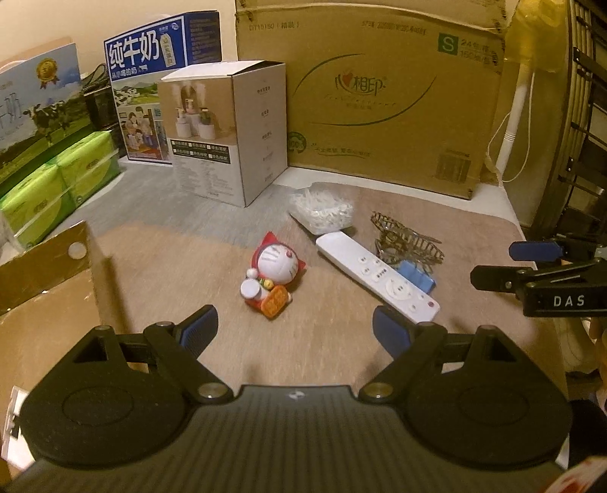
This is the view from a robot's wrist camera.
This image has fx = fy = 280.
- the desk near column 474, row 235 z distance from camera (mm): 337
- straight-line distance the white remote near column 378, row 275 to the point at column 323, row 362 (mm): 101
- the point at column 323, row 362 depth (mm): 218
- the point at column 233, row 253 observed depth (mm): 314
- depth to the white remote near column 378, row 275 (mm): 269
